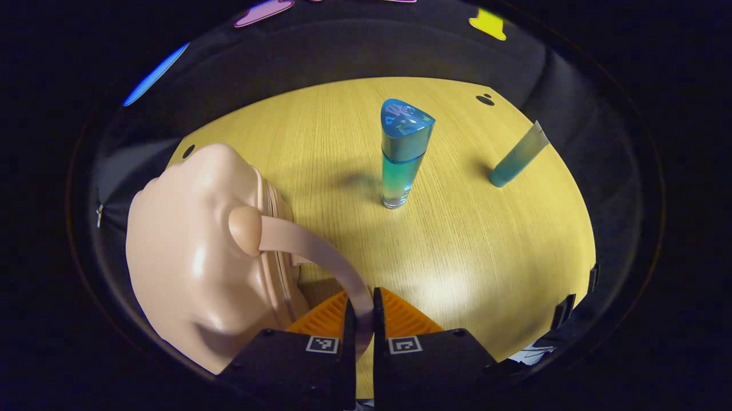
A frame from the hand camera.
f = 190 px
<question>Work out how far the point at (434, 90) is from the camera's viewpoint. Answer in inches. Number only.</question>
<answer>12.1</answer>
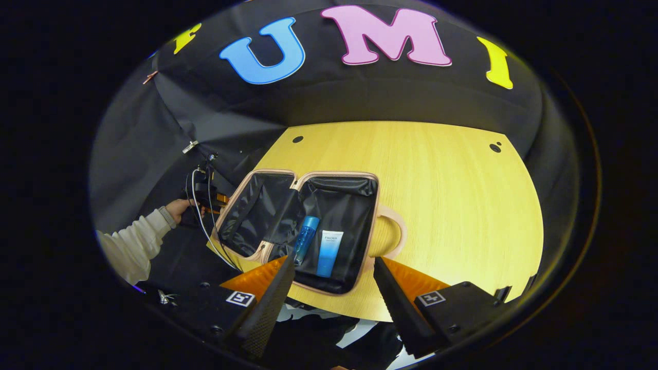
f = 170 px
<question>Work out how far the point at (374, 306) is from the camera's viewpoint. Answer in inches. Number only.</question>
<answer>10.0</answer>
